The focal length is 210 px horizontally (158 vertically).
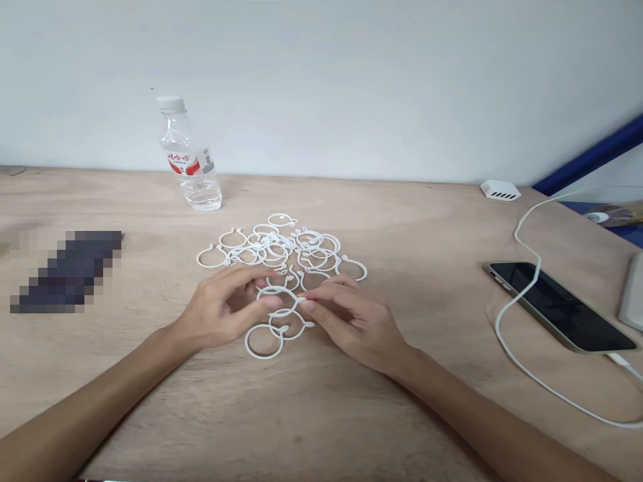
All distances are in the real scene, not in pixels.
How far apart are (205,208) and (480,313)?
0.484 m

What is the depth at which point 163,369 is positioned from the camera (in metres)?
0.158

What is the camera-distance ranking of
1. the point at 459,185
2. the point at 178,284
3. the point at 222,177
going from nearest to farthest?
the point at 178,284 → the point at 222,177 → the point at 459,185

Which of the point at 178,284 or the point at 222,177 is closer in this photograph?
the point at 178,284

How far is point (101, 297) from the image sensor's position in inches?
8.24

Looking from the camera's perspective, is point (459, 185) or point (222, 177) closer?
point (222, 177)

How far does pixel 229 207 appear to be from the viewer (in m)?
0.397

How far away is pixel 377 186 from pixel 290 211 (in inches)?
10.63

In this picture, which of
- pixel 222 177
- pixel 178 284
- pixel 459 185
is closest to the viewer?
pixel 178 284

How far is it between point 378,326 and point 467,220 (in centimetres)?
42.2

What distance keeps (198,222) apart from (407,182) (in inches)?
21.31

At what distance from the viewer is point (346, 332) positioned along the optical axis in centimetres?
20.3

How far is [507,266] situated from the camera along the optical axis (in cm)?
42.2

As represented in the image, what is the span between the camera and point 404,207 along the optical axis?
50.8 cm

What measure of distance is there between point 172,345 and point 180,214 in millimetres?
309

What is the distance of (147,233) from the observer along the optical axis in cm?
29.8

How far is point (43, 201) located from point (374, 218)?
698 millimetres

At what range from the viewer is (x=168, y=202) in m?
0.374

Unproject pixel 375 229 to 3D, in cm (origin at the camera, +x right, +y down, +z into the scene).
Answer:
(9.4, -2.8, 42.9)

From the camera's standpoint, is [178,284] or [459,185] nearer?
[178,284]

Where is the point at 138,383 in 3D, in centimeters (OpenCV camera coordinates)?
(-15.2, 16.1, 14.3)

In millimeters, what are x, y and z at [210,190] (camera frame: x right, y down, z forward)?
(-207, -128, 350)

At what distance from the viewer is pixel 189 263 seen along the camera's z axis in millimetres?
277
